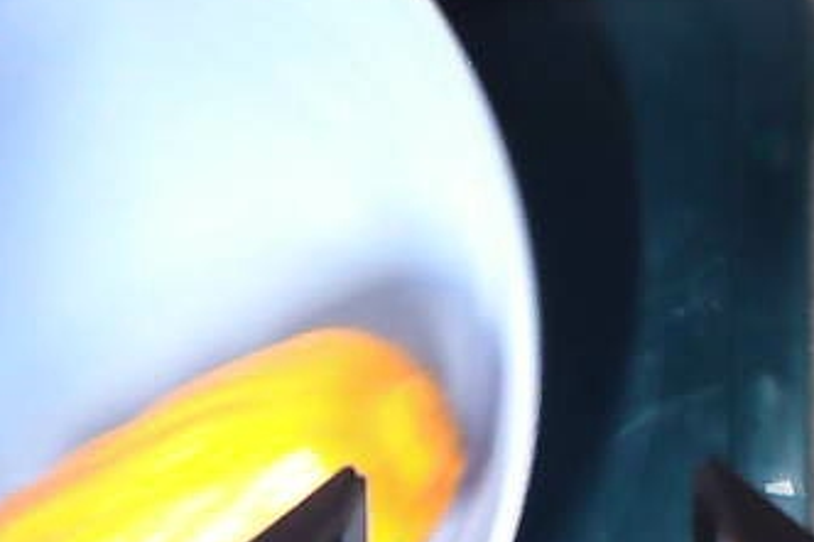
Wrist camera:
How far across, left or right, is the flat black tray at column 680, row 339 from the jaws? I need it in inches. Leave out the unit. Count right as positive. 1.0
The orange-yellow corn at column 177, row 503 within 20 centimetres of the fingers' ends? Yep.
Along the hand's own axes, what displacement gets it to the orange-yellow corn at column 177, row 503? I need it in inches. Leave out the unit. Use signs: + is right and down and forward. [-2.3, 1.5, 2.1]
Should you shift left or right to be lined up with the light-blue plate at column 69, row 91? left
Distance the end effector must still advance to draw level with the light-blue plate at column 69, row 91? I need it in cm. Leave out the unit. 14.3
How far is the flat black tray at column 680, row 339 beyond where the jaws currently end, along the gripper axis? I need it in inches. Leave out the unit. 2.7
